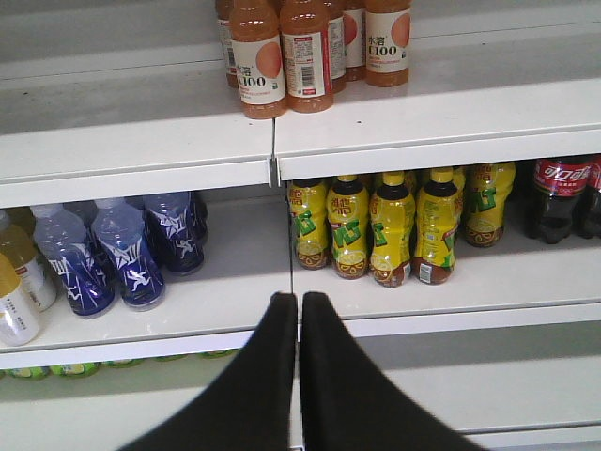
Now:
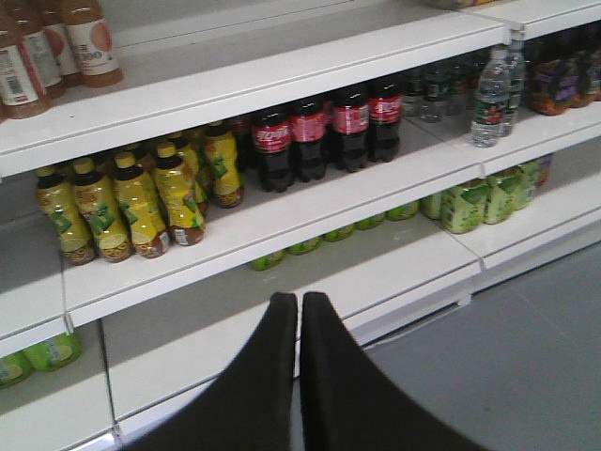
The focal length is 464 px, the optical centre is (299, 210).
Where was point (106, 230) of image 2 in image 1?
[349, 245]
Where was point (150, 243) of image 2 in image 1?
[391, 272]
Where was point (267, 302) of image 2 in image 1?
[489, 362]
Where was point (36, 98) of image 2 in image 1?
[323, 93]
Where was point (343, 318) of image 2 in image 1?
[590, 420]
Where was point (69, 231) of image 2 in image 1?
[311, 235]
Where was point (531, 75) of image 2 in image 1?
out of view
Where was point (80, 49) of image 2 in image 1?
[376, 41]
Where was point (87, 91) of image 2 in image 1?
[370, 91]
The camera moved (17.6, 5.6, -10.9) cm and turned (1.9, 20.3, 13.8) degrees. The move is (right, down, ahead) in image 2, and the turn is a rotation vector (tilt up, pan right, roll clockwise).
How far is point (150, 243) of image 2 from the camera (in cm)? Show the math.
Same point in image 1: (391, 272)
Lens distortion: small
Without the rotation = (391, 272) rotated by (-1.9, -20.3, -13.8) degrees = (240, 283)
Parallax in x = 240 − 150 = 90 px
Pixels from centre = 240 − 299 = -59 px
Depth = (focal length × move right − pixels from centre × move ahead) ÷ parallax = (464 × 17.6 − (-59) × (-10.9)) ÷ 90 = (8166.4 − 643.1) ÷ 90 = 7523.3 ÷ 90 = 83.6 cm
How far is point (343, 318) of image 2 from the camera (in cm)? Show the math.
Same point in image 1: (590, 420)
Lens distortion: small
Without the rotation = (590, 420) rotated by (-1.9, -20.3, -13.8) degrees = (435, 358)
Parallax in x = 435 − 343 = 92 px
Pixels from centre = 435 − 299 = 136 px
Depth = (focal length × move right − pixels from centre × move ahead) ÷ parallax = (464 × 17.6 − 136 × (-10.9)) ÷ 92 = (8166.4 − (-1482.4)) ÷ 92 = 9648.8 ÷ 92 = 104.9 cm
